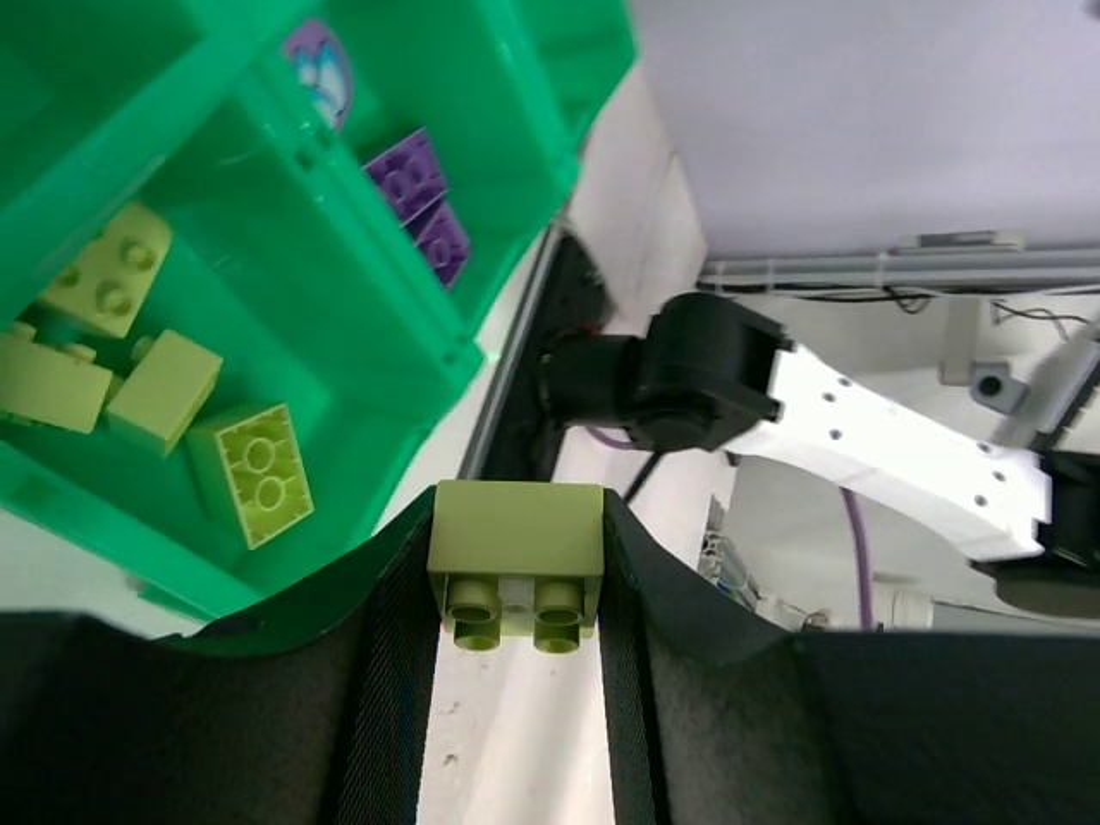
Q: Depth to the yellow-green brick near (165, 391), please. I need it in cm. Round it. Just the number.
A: 20
